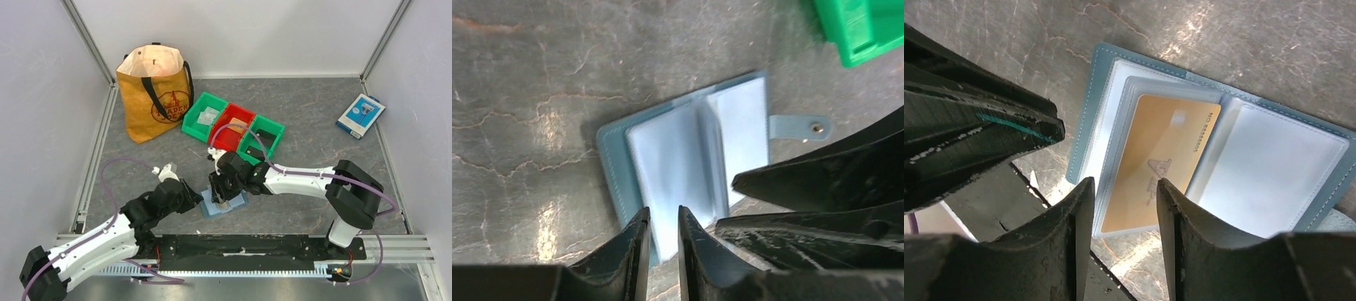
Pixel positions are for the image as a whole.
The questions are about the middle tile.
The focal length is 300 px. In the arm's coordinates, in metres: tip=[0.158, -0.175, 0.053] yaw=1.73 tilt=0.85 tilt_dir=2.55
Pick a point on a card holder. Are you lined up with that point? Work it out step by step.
Card holder: pixel (613, 169)
Where the gripper would land, going straight down: (617, 192)
Error right in the picture: about -0.001 m
Error up in the picture: about 0.015 m
Picture right, in the arm's axes = (cos(yaw), sin(yaw)) = (cos(1.73), sin(1.73)) = (-0.159, 0.987)
Picture up, in the arm's axes = (-sin(yaw), cos(yaw)) = (-0.987, -0.159)
Move = error right * picture right + error up * picture up = -0.001 * (-0.159, 0.987) + 0.015 * (-0.987, -0.159) = (-0.015, -0.003) m
Target = tip + move = (0.158, -0.175) + (-0.015, -0.003) = (0.143, -0.178) m
Distance to move = sqrt((-0.015)^2 + (-0.003)^2) = 0.015 m
Lined up (within 0.02 m)? 0.015 < 0.02, so yes
